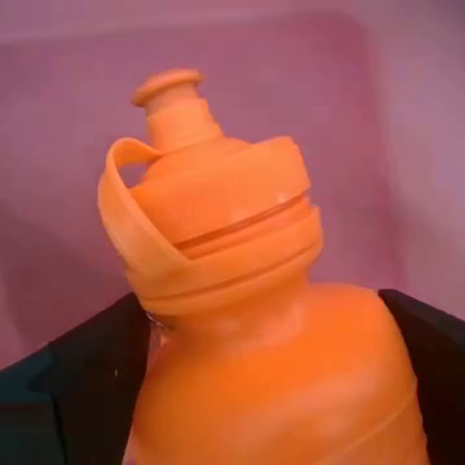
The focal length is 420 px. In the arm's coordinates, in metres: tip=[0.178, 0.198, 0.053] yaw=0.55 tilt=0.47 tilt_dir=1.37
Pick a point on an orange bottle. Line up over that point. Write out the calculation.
Orange bottle: at (242, 297)
Spot straight below the gripper: (270, 309)
Offset right in the image ≈ -0.016 m
Offset up in the image ≈ 0.008 m
Image right, in the arm's axes = (cos(yaw), sin(yaw)) = (cos(0.55), sin(0.55)) = (0.853, 0.523)
Image up, in the arm's axes = (-sin(yaw), cos(yaw)) = (-0.523, 0.853)
Move = offset right × image right + offset up × image up = -0.016 × (0.853, 0.523) + 0.008 × (-0.523, 0.853) = (-0.018, -0.002) m
New position = tip + move = (0.178, 0.198) + (-0.018, -0.002) = (0.160, 0.196) m
Distance to move = √((-0.018)² + (-0.002)²) = 0.018 m
Lined up to begin with (within 0.02 m)? 0.018 < 0.02, so yes
